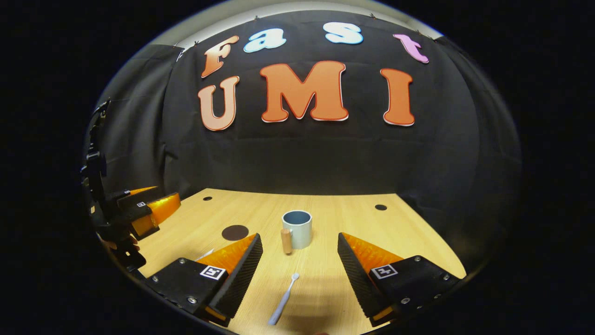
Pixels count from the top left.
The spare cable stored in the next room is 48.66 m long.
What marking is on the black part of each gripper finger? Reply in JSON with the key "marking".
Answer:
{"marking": "black-and-white square tag"}
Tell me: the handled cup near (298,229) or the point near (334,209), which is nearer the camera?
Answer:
handled cup
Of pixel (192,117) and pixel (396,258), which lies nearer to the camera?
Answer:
pixel (396,258)
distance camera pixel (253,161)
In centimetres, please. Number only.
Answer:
71.6
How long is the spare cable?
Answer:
The spare cable is 48.66 m long.
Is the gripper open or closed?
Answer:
It is open
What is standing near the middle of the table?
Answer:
A mug with a handle
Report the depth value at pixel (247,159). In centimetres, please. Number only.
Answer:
71.7
